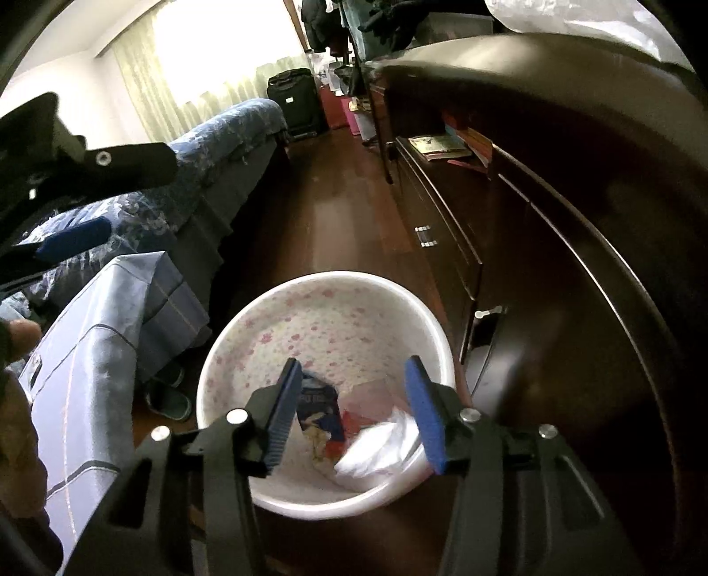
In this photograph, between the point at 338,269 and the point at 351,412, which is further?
the point at 338,269

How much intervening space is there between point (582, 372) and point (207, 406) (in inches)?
11.69

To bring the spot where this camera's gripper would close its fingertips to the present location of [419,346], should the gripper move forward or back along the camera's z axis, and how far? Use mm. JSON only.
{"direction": "forward", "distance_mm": 108}

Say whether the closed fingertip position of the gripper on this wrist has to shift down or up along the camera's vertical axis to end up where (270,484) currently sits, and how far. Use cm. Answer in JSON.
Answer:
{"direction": "down", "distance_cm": 12.4}

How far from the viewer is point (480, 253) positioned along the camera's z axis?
13.13 inches

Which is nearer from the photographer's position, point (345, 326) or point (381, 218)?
point (345, 326)

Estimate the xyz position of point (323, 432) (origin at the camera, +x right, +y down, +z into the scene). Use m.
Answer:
(-0.047, 0.201, 0.359)

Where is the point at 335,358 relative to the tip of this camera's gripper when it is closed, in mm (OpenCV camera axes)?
(-28, 49, 229)

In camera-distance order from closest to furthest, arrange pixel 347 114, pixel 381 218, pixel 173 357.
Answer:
pixel 173 357, pixel 381 218, pixel 347 114

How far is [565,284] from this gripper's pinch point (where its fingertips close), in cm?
14.7

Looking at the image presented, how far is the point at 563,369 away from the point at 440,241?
38.9 centimetres

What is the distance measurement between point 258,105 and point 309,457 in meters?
1.636

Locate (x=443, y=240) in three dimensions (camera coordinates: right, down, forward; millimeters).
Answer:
(168, -102, 494)

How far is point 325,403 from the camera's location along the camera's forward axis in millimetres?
358

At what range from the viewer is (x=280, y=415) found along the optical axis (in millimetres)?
83

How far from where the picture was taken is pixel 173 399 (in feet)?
2.259

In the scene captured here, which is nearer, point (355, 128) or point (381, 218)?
point (381, 218)

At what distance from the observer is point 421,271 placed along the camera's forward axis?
83.9 cm

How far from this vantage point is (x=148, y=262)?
0.367m

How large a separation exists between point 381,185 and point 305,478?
129.2cm

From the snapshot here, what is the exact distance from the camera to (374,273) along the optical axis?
88.4cm

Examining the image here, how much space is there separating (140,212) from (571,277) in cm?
73.8

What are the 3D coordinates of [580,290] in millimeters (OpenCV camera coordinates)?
(140, -3, 126)

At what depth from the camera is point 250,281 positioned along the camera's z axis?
3.305 ft

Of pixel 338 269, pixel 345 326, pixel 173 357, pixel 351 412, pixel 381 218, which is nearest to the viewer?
pixel 345 326

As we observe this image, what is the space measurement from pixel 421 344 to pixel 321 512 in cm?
16.0

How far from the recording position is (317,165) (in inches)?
67.40
